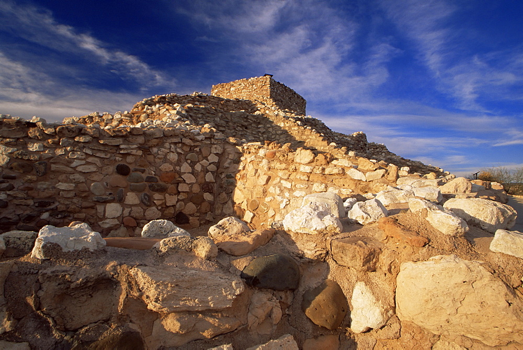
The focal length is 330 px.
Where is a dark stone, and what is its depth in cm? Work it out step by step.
Position in the image: (272, 273)
Edge pixels: (241, 272), (299, 273)
Size in pixels = √((299 - 241)² + (273 - 272)²) = 58 px
Real size ≈ 24.9 cm
Distance from the camera = focal length × real size / size in pixels = 330 × 24.9 / 58 = 141.7 cm
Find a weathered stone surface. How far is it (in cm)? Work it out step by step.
Position in the image: (185, 289)
Edge pixels: (137, 285), (241, 292)
Size in pixels = √((241 - 137)² + (292 - 285)²) = 104 px
Real size ≈ 38.3 cm
Distance from the camera = focal length × real size / size in pixels = 330 × 38.3 / 104 = 121.5 cm
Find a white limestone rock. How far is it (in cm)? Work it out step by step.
Position in the image: (67, 239)
Edge pixels: (34, 242), (101, 236)
Size in pixels = √((101 - 34)² + (242 - 236)²) = 67 px
Real size ≈ 24.6 cm
Distance from the camera = focal length × real size / size in pixels = 330 × 24.6 / 67 = 121.2 cm
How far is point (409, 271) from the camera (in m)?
1.352
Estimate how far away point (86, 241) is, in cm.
124.0
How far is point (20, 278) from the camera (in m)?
1.102
